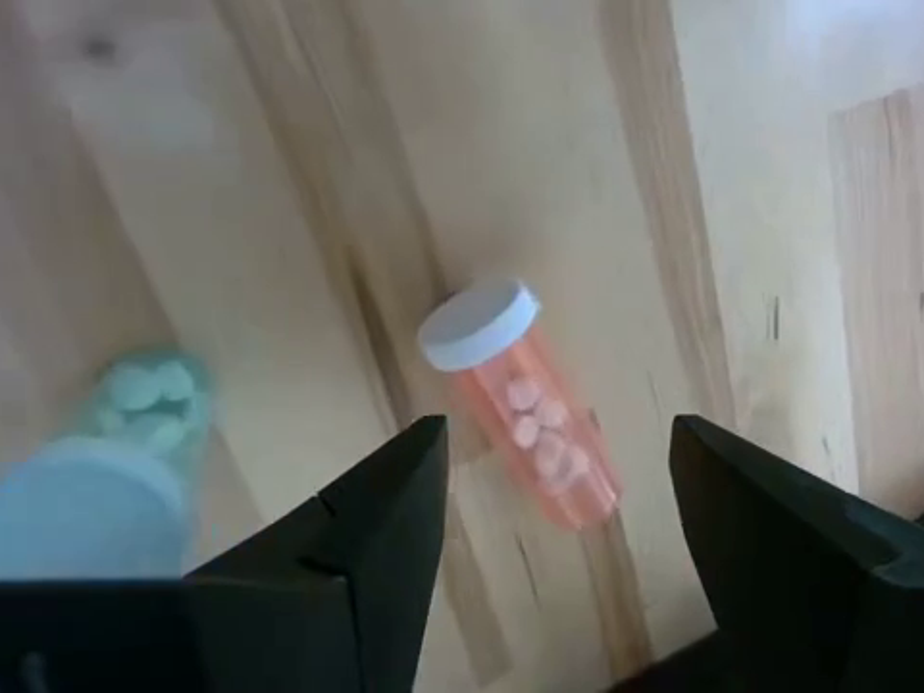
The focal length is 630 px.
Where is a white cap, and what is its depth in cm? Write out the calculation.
Position in the image: (478, 324)
Endpoints: (424, 354), (532, 294)
Size in the image = √((532 - 424)² + (354 - 294)²) = 124 px
Physical size ≈ 3.1 cm
Depth = focal length · physical size / size in the image = 630 · 3.1 / 124 = 15.8 cm
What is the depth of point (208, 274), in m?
0.145
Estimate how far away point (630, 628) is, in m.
0.210
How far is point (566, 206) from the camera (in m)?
0.169
